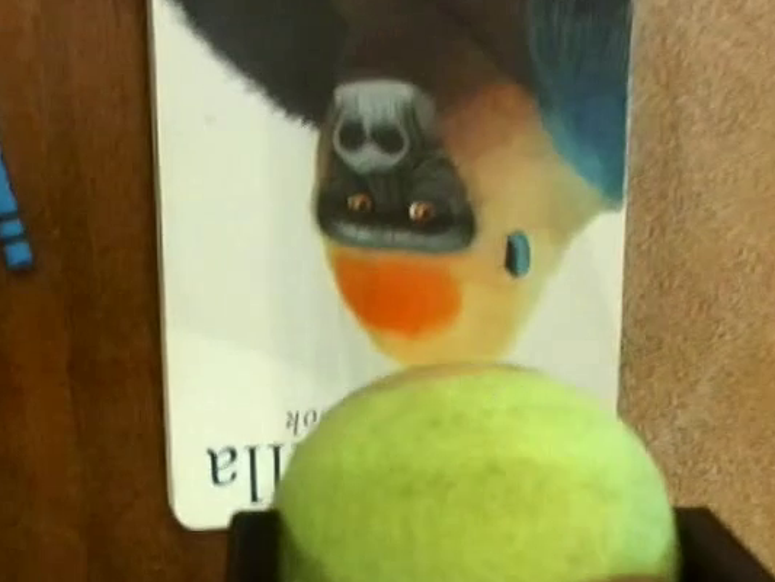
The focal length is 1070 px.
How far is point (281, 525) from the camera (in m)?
0.15
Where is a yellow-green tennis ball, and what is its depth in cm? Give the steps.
Position in the image: (477, 514)
Opposite edges: (281, 572), (676, 563)
Size in the image = √((676 - 281)² + (572 - 563)²) = 395 px
Physical size ≈ 5.4 cm
Depth = focal length · physical size / size in the image = 1070 · 5.4 / 395 = 14.6 cm
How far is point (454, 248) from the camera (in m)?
0.35
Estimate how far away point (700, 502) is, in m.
0.41
